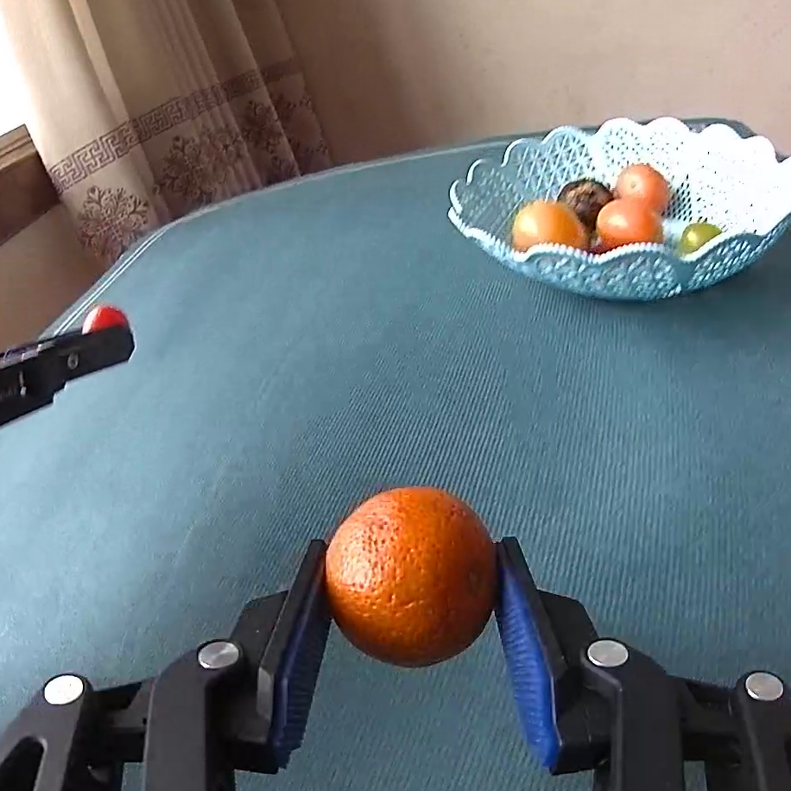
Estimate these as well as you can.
Of the big orange and the dark wrinkled fruit at (583,196), the one nearer the lens is the big orange.
The width of the big orange is 0.036 m.
